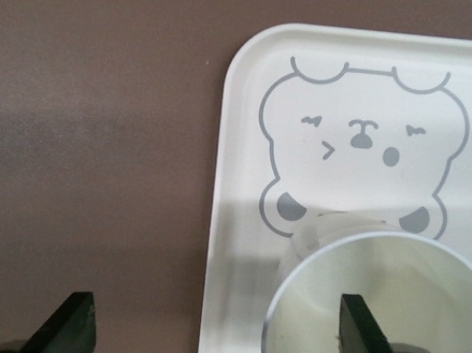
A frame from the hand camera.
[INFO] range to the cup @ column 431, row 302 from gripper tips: 0.10 meters
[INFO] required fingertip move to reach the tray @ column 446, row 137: Right by 0.11 meters, up by 0.07 meters, forward by 0.05 meters
